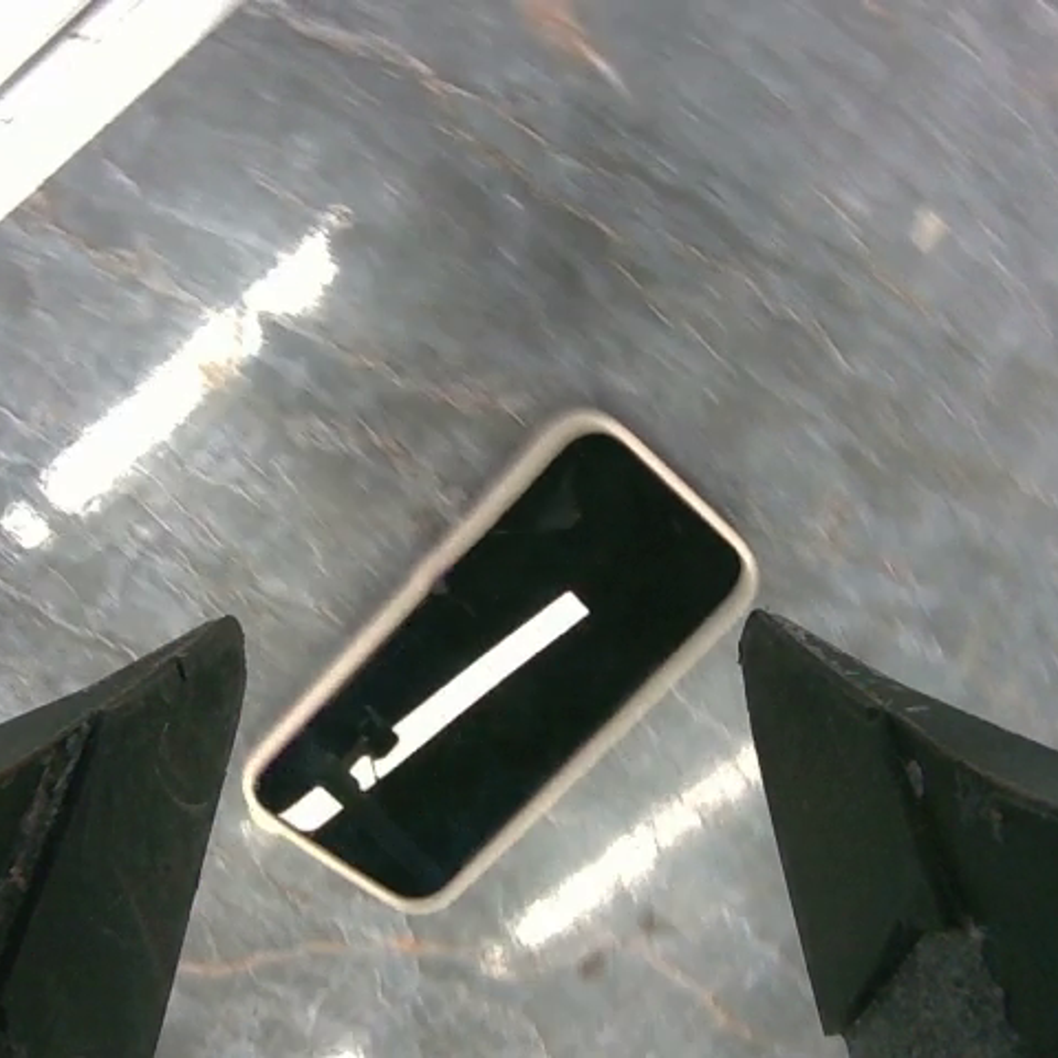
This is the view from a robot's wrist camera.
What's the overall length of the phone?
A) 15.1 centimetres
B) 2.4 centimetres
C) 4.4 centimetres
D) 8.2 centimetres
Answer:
A
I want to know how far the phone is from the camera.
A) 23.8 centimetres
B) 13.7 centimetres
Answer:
A
